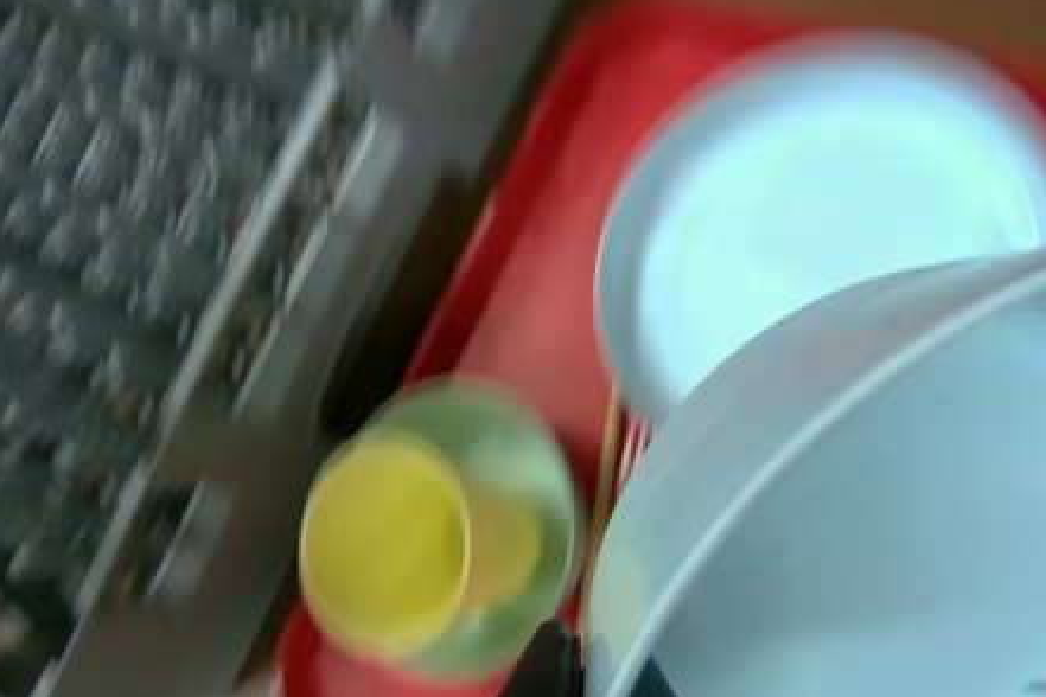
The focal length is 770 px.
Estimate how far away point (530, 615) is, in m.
0.31
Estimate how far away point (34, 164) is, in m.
0.52
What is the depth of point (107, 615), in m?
0.33
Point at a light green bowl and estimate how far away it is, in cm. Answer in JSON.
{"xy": [480, 427], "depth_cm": 33.0}
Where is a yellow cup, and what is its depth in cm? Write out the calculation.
Pixel: (421, 541)
Opposite edges: (310, 498), (488, 606)
Size in the image = √((488 - 310)² + (606 - 498)²) = 208 px
Physical size ≈ 8.1 cm
Depth = focal length × physical size / size in the image = 770 × 8.1 / 208 = 30.0 cm
